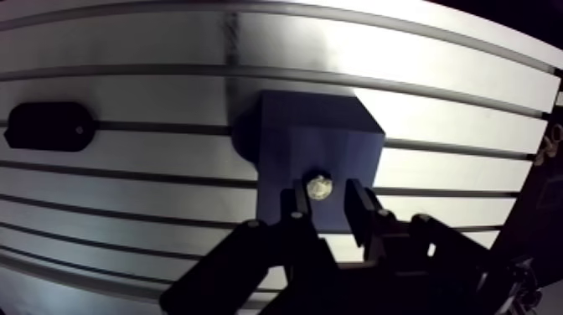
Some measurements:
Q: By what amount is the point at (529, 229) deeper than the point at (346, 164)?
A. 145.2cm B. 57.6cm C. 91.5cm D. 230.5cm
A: A.
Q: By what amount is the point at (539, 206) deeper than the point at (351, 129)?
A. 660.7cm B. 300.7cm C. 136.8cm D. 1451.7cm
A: C.
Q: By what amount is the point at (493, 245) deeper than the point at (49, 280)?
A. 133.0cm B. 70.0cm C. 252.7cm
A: A.
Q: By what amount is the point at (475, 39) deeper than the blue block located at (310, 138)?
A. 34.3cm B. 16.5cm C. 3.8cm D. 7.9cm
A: C.
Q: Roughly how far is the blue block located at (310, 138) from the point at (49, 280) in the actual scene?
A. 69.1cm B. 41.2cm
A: B.
